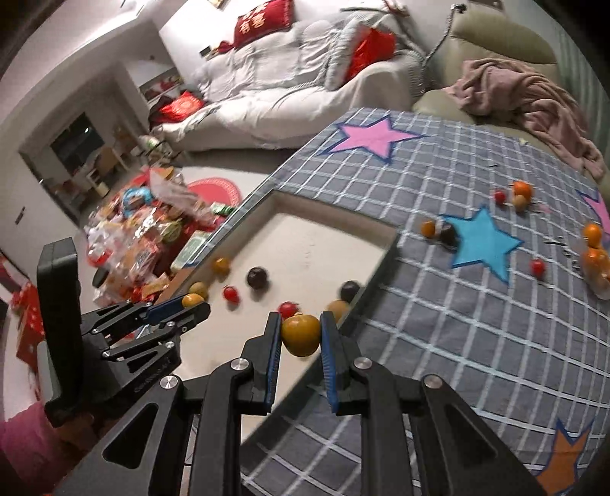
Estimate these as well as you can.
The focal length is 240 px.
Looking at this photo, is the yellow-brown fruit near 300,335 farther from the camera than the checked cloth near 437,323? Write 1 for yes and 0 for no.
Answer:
0
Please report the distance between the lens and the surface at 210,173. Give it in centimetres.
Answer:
185.5 cm
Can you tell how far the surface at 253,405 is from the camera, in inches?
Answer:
2.4 in
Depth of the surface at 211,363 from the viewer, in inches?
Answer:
9.8 in
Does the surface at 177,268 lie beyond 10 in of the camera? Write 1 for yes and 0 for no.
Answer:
1
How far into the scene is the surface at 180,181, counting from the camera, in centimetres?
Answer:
77.5 cm
